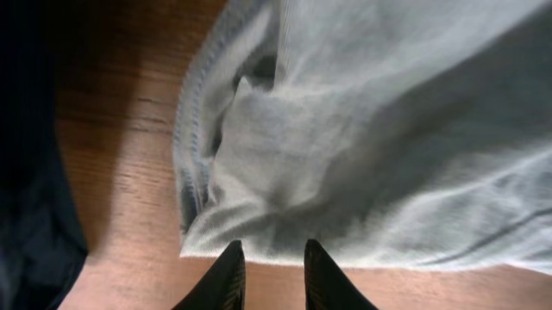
For the fingers to point straight at the navy garment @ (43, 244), how much horizontal and vertical travel is needed?
left 0.082m, up 0.001m
What is the distance between the camera and the navy garment?
approx. 0.098m
